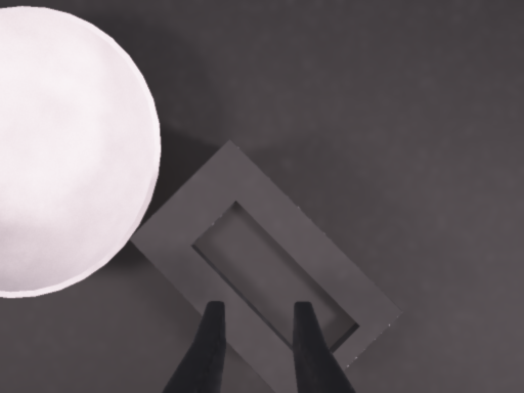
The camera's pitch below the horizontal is 86°.
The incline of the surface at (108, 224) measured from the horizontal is 37°.
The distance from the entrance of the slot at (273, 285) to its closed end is 8 millimeters.
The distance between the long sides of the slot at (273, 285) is 30 millimeters.
